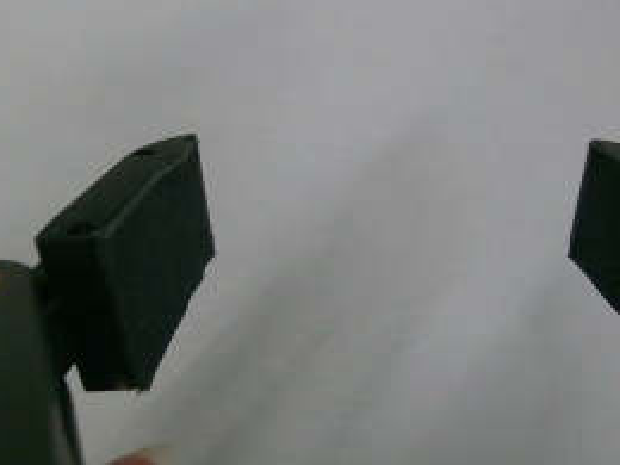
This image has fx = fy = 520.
Please verify whether the lens is less than 70 mm from point column 473, row 108.
[A] No [B] Yes
A

Give me the range from the camera to point column 463, row 382.
[A] 70 mm [B] 35 mm [C] 141 mm
C

depth from camera for point column 87, row 163
[A] 75 mm [B] 161 mm
B

In three-dimensional space, how far apart are point column 87, row 163 and point column 463, row 382?
[A] 195 mm [B] 127 mm
B

Please estimate how far point column 158, row 103 lies from point column 413, row 156.
[A] 83 mm [B] 9 mm [C] 20 mm [D] 40 mm
A

What depth would a depth sensor at the camera report for point column 158, row 103?
[A] 269 mm [B] 67 mm [C] 169 mm [D] 106 mm
C

